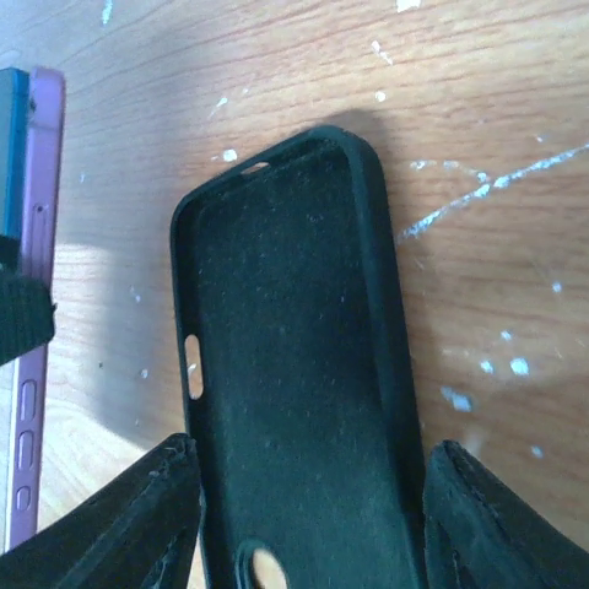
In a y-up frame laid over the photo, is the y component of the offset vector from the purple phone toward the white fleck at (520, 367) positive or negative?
negative
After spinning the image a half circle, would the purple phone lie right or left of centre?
right
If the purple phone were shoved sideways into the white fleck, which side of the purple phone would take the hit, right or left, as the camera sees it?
right
